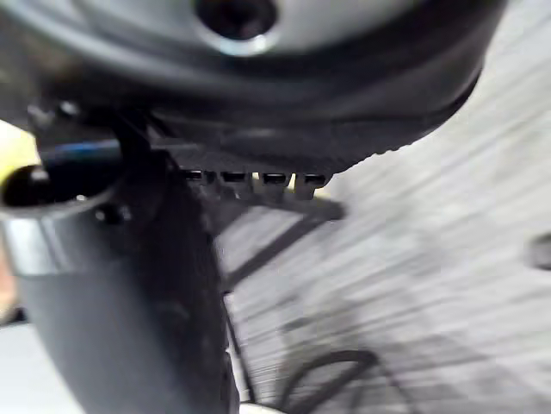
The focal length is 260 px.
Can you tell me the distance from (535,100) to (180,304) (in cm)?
71.0

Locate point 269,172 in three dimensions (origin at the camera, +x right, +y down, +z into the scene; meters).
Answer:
(-0.004, -0.014, 0.091)

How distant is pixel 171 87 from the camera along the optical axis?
4.9 cm

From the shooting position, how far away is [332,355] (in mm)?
764

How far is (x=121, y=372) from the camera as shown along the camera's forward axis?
62 mm

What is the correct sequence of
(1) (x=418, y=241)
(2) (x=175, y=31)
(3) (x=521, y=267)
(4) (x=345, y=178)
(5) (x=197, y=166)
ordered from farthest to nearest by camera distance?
1. (4) (x=345, y=178)
2. (1) (x=418, y=241)
3. (3) (x=521, y=267)
4. (5) (x=197, y=166)
5. (2) (x=175, y=31)

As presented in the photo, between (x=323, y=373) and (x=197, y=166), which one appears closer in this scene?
(x=197, y=166)

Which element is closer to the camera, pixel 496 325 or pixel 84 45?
pixel 84 45

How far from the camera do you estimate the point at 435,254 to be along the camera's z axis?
0.596 metres

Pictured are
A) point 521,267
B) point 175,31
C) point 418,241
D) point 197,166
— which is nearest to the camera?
point 175,31

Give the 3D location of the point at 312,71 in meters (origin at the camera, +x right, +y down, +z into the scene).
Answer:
(0.006, -0.026, 0.048)

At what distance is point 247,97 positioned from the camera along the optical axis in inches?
2.01

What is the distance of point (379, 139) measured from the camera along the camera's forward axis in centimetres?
6.5

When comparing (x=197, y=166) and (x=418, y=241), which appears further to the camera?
(x=418, y=241)

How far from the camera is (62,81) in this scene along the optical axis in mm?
48

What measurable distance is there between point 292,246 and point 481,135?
0.574 metres

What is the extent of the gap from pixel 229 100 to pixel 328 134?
0.079ft

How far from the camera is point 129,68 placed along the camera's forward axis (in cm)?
4.6

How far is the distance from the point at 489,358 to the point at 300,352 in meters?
0.499

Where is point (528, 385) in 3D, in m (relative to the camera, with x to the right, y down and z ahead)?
(0.477, 0.331, 0.484)

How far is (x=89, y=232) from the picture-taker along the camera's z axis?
51mm

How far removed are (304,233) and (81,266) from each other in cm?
79.5

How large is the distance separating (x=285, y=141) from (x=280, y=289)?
886 mm
